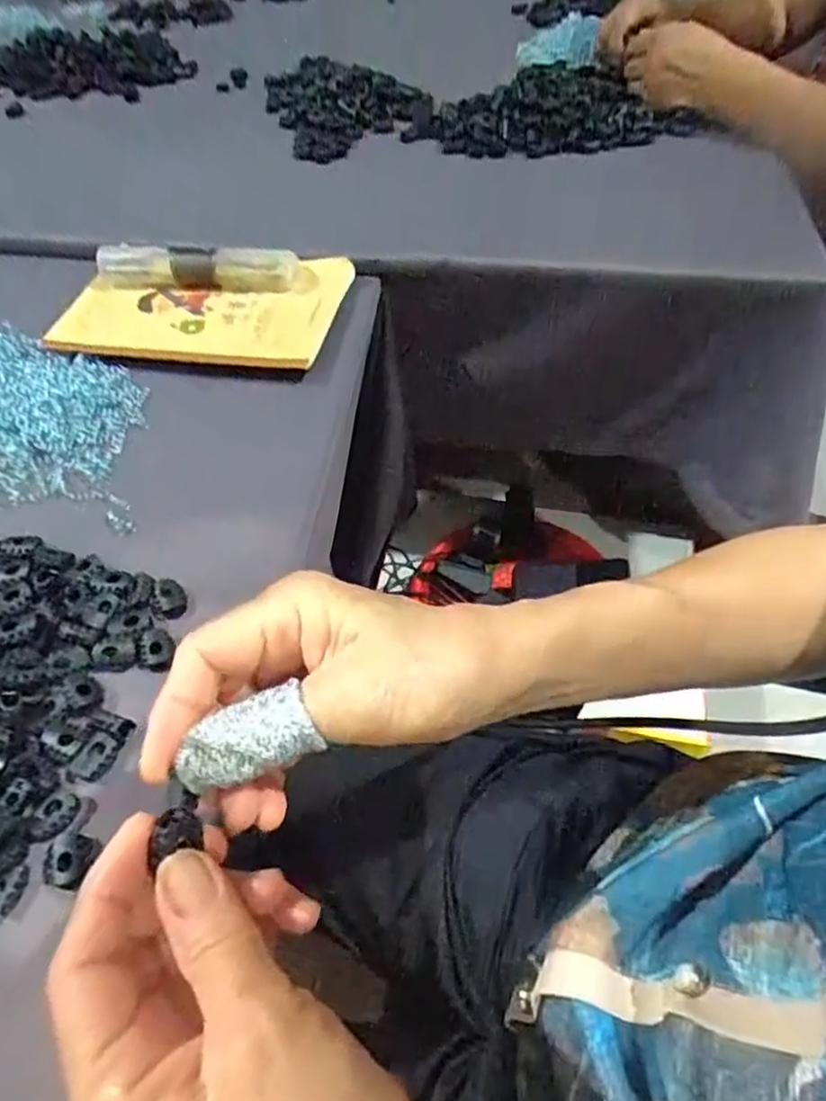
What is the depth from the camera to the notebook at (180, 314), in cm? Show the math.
Edge pixels: (44, 335), (337, 312)
Physical size across the view ~ 23.0 cm
Size in pixels = sqrt((337 - 44)**2 + (335 - 312)**2) = 294 px
Focal length ~ 670 px
Distance = focal length * physical size / size in pixels = 670 * 23.0 / 294 = 52.4 cm
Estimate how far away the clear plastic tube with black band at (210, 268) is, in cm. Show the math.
Edge pixels: (96, 267), (301, 272)
Physical size across the view ~ 16.3 cm
Size in pixels = sqrt((301 - 96)**2 + (272 - 267)**2) = 205 px
Distance = focal length * physical size / size in pixels = 670 * 16.3 / 205 = 53.3 cm
